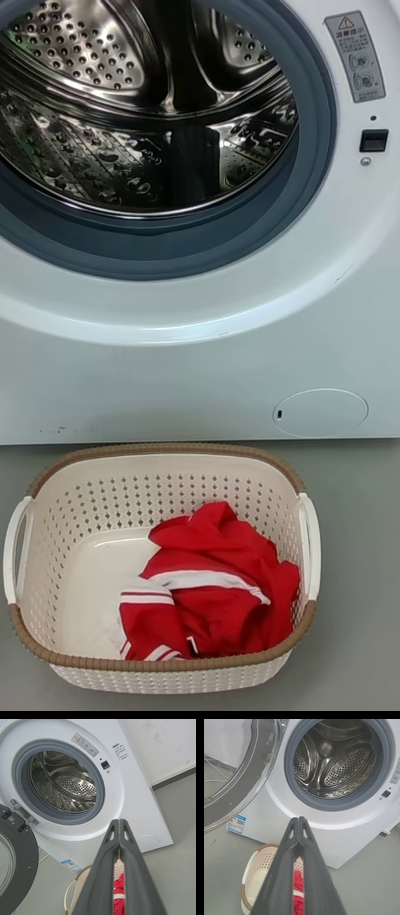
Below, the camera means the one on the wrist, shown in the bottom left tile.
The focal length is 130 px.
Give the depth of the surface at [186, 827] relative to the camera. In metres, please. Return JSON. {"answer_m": 0.64}
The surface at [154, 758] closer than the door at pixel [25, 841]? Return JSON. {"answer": false}
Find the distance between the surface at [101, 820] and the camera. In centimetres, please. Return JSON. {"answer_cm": 58}
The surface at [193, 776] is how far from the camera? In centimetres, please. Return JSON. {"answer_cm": 89}
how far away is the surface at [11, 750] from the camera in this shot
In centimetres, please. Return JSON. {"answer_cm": 46}
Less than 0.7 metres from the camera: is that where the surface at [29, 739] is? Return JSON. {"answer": true}
